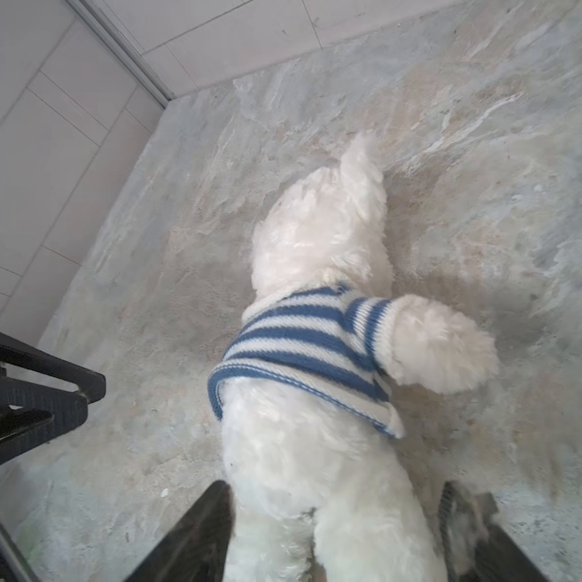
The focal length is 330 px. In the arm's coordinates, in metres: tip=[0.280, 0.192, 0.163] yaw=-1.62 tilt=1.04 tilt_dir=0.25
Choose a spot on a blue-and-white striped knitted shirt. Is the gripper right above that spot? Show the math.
Blue-and-white striped knitted shirt: pixel (312, 342)
Spot straight below the gripper: (400, 501)
Gap right in the image: about -0.028 m
Gap up in the image: about 0.068 m
Image right, in the arm's axes = (cos(yaw), sin(yaw)) = (cos(-1.62), sin(-1.62)) = (-0.049, -0.999)
Image up, in the arm's axes = (-sin(yaw), cos(yaw)) = (0.999, -0.049)
Move = gap right * image right + gap up * image up = -0.028 * (-0.049, -0.999) + 0.068 * (0.999, -0.049) = (0.069, 0.025) m
New position = tip + move = (0.280, 0.192) + (0.069, 0.025) = (0.349, 0.217) m
Length of the move = sqrt(0.069^2 + 0.025^2) = 0.073 m
Lined up (within 0.02 m)? 0.073 >= 0.02, so no
